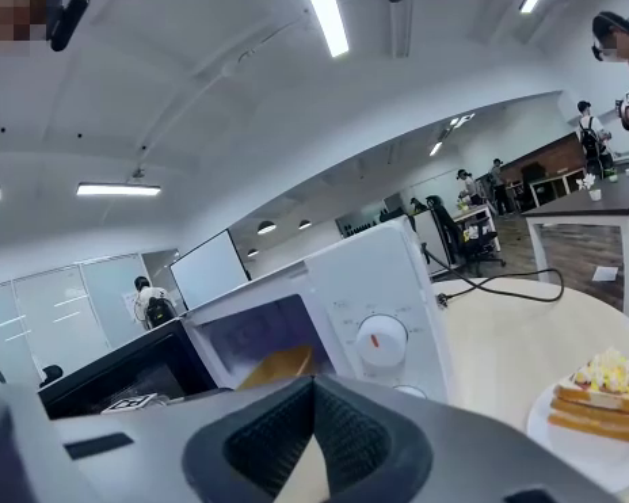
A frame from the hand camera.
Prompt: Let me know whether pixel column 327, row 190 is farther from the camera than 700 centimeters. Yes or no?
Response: No

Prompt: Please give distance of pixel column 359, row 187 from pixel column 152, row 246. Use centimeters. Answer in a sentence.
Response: The segment joining pixel column 359, row 187 and pixel column 152, row 246 has a length of 418 centimeters.

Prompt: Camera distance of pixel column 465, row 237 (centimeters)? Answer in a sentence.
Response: In this image, the depth of pixel column 465, row 237 is roughly 265 centimeters.

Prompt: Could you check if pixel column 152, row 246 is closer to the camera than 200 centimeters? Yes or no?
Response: No

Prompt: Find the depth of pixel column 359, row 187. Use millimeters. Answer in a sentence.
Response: From where the picture was taken, pixel column 359, row 187 is about 4111 millimeters away.

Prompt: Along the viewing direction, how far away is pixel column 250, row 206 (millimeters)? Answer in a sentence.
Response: From where the picture was taken, pixel column 250, row 206 is about 3174 millimeters away.

